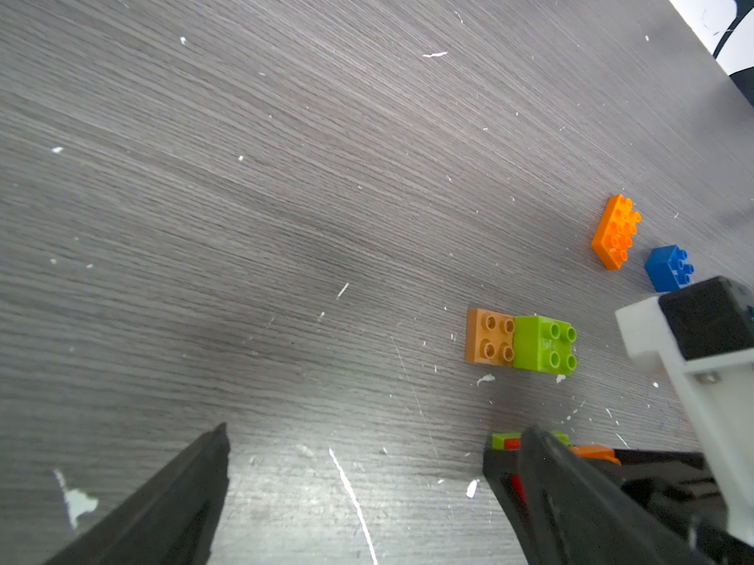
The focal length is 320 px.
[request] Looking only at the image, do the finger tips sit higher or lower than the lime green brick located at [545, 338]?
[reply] Lower
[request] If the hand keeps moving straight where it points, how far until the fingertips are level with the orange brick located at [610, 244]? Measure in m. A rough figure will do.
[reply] Around 0.19 m
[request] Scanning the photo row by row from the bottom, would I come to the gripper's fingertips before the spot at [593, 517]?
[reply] No
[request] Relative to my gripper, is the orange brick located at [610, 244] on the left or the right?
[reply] Right
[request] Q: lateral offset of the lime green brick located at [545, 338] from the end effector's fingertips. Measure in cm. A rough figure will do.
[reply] 11 cm to the right
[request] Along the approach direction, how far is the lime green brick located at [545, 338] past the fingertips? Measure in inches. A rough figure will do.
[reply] Around 4 in
